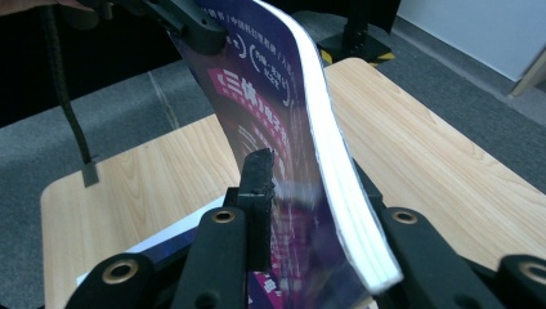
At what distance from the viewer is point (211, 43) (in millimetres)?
146

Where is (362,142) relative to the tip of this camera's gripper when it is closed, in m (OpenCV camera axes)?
(0.131, -0.025, 0.319)

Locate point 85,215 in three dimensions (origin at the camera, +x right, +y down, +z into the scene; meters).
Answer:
(-0.258, 0.085, 0.385)

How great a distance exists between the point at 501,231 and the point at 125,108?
153.2 cm

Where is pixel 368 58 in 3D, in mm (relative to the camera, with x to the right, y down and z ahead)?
(526, -519, 1509)

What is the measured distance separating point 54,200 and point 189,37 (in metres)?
0.394

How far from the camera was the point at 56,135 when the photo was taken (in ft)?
4.414

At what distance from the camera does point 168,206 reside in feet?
1.266

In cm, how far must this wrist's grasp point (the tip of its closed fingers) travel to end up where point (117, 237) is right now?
34.3

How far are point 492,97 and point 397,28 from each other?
67.8cm

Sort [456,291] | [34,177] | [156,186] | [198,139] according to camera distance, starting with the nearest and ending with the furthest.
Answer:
[456,291] < [156,186] < [198,139] < [34,177]

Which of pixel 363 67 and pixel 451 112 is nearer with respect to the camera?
pixel 363 67

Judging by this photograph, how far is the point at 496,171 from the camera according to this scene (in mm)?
385

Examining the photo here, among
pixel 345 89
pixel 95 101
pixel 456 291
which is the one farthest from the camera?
pixel 95 101

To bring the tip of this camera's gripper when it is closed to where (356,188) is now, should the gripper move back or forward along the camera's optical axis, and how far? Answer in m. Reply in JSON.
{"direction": "back", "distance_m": 0.055}

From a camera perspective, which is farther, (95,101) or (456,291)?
(95,101)

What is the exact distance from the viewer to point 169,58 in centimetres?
148.7

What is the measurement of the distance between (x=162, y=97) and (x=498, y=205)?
1.446m

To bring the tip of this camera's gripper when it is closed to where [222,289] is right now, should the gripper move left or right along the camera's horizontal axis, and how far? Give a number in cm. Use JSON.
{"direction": "left", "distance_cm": 1.8}

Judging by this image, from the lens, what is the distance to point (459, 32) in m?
1.364

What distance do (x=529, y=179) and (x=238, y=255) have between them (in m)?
1.364

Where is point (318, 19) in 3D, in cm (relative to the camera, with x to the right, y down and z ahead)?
(30.2, -86.6, 179.4)

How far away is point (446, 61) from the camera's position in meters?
1.463

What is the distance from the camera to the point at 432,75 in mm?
1410

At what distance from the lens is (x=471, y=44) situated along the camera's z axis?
1336 mm

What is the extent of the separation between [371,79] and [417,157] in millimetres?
185

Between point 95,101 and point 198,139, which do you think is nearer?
point 198,139
